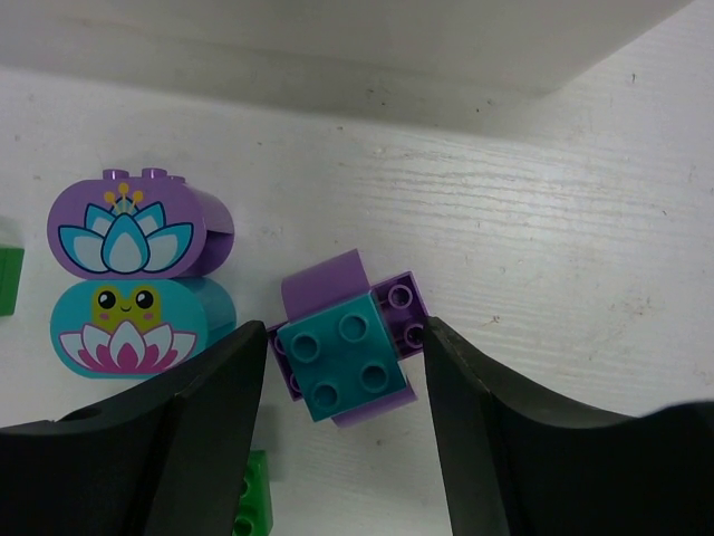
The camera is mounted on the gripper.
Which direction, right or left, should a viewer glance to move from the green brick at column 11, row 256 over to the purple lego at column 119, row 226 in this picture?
right
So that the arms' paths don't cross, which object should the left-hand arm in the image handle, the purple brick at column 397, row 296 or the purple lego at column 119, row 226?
the purple lego
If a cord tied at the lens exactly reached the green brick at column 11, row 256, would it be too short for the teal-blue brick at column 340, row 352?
no
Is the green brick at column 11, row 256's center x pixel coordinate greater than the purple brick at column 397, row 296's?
no
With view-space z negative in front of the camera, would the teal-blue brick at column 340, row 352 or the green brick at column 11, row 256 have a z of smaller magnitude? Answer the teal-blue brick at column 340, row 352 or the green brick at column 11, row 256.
the teal-blue brick
